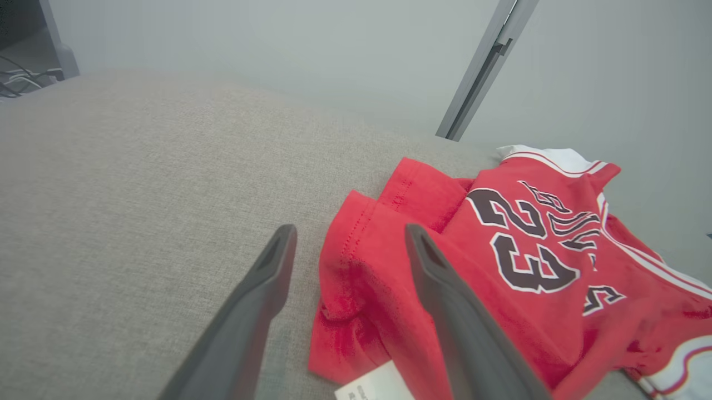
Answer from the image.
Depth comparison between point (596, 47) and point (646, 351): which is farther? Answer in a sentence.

Point (596, 47) is deeper.

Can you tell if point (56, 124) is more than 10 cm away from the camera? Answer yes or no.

yes

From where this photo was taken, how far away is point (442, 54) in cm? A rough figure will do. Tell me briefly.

56 cm or so.

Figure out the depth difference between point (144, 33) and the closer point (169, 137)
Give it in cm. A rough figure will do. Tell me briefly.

by 29 cm

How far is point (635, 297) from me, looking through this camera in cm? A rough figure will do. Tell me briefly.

20 cm or so.

